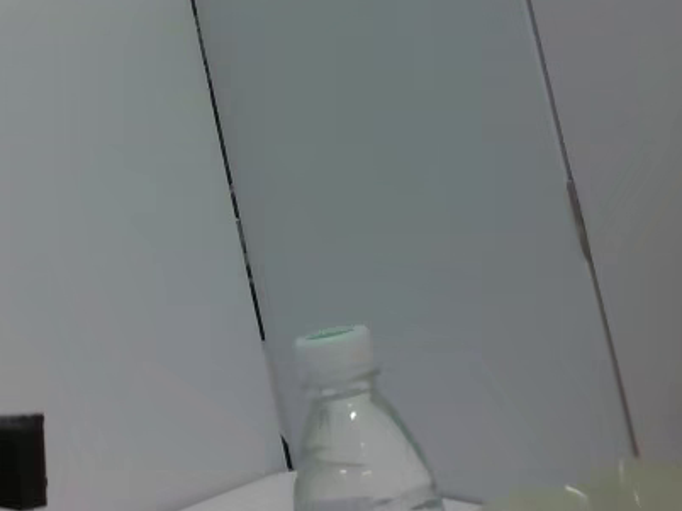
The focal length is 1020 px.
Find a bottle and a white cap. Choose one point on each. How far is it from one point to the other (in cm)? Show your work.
Bottle: at (363, 474), depth ≈ 39.6 cm
White cap: at (335, 355), depth ≈ 40.7 cm
Difference across the image ≈ 4.4 cm
Depth difference = 40.7 - 39.6 = 1.1 cm
Straight-line distance = √(difference across the image² + depth difference²) = √(4.4² + 1.1²) = 4.5 cm
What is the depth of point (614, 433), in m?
0.62
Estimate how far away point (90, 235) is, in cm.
88.2
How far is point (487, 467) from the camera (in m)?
0.72
